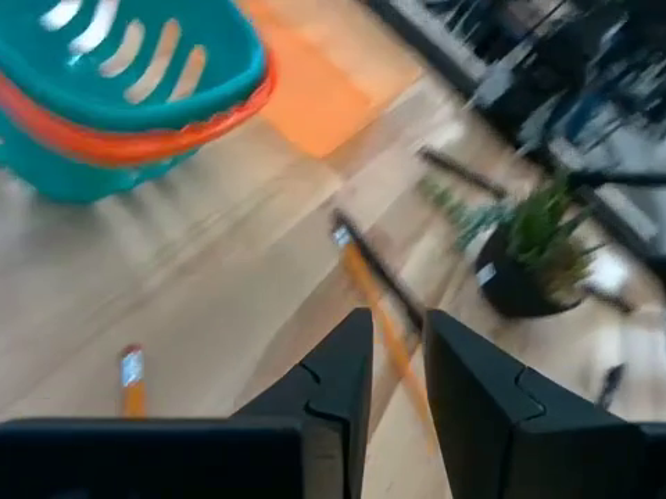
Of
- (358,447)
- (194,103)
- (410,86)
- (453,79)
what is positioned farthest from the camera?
(453,79)

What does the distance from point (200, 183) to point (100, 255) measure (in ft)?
0.308

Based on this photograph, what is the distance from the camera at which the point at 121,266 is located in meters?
0.269

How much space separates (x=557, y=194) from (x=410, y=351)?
180 mm

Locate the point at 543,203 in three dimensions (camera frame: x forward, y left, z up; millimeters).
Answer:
(361, -174, 39)

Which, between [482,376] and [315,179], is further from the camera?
[315,179]

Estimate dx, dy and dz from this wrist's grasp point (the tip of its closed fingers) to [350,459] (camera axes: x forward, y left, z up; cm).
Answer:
(-4.0, 1.5, -1.2)

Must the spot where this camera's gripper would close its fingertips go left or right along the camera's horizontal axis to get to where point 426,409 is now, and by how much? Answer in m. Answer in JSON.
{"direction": "right", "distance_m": 0.049}

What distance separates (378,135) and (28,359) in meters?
0.391

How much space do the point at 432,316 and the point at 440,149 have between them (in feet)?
1.646

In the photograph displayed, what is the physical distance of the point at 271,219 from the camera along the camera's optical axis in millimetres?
349

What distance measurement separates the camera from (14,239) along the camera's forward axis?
0.249m

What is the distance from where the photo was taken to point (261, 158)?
15.13 inches

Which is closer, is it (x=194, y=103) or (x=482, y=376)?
(x=482, y=376)

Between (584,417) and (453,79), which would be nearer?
(584,417)

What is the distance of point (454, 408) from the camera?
7.7cm

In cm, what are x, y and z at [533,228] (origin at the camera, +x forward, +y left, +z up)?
(36.5, -16.8, 1.8)

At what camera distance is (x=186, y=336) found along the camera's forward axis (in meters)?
0.263

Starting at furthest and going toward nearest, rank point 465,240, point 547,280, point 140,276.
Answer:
point 465,240 → point 547,280 → point 140,276

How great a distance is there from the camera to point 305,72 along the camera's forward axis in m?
0.503

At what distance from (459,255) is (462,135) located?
25.1 centimetres

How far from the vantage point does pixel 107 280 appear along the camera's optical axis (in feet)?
0.853

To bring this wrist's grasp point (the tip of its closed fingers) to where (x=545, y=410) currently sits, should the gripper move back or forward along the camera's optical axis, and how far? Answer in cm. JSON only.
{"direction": "back", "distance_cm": 5.1}

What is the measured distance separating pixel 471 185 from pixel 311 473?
0.545 meters

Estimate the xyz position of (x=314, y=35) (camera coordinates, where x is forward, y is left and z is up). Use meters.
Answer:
(0.560, 0.022, 0.265)

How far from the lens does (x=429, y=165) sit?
1.724 ft

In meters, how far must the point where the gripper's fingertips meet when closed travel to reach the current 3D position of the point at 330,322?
0.214
